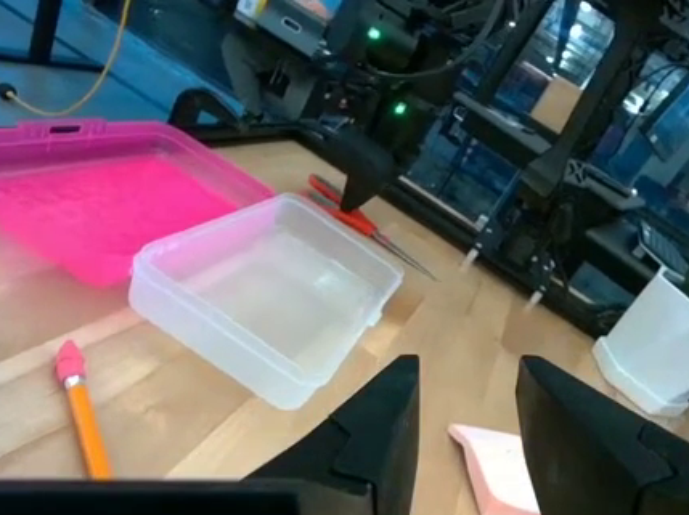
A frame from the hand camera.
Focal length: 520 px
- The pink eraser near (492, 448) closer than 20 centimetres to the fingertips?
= nope
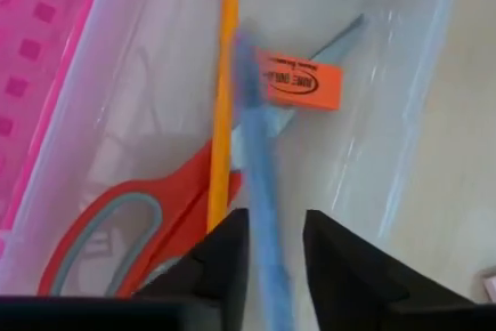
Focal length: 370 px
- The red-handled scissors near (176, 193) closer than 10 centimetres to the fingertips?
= yep
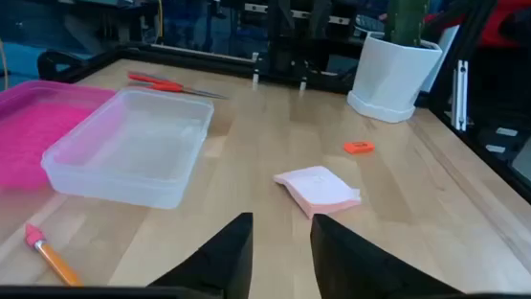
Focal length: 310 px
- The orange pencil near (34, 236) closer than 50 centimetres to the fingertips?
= yep
